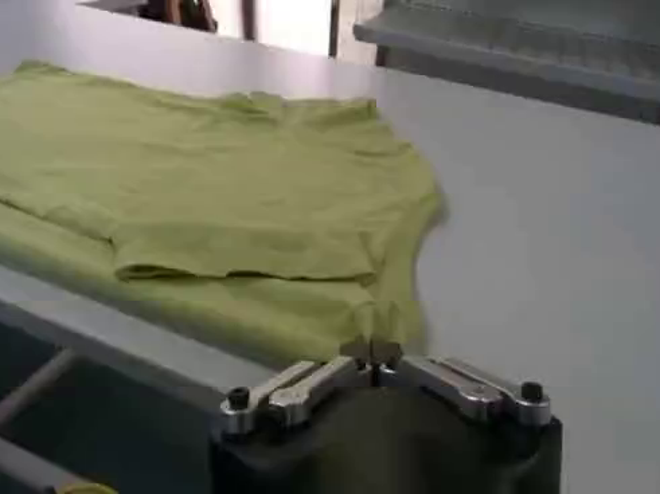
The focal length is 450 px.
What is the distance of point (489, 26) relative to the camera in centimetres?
127.0

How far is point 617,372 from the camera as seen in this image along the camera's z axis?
250mm

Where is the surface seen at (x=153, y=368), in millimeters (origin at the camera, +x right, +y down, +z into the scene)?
(-98, 68, 255)

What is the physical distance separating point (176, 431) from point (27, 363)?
1.348 ft

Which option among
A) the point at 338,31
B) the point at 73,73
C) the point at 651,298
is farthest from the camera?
the point at 338,31

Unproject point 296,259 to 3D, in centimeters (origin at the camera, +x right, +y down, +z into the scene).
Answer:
(-2.2, 0.9, 30.8)

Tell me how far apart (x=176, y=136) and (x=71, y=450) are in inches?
32.64

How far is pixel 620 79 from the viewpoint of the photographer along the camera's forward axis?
0.994 m

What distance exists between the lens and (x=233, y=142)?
0.445 m

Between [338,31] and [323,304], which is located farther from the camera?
[338,31]

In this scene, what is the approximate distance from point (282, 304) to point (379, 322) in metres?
0.061

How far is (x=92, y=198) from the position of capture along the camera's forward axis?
356mm

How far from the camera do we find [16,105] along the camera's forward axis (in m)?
0.485

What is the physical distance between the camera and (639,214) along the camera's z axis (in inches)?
15.49

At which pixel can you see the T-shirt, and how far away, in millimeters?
[195, 202], 362 millimeters

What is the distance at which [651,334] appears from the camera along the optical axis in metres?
0.275

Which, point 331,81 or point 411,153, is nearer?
point 411,153

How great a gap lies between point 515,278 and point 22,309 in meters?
0.319
